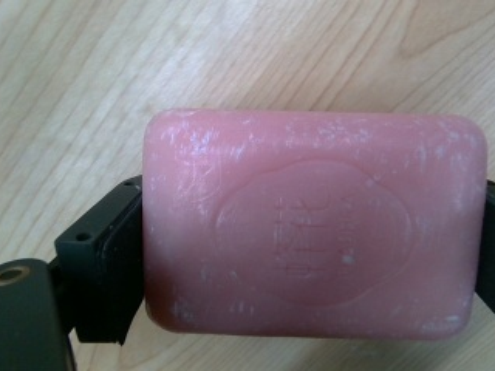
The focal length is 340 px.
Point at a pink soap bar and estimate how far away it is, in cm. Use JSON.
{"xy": [314, 207], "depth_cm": 6.8}
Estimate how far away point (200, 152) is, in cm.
6.8
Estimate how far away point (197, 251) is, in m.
0.070
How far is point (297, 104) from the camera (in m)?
0.106
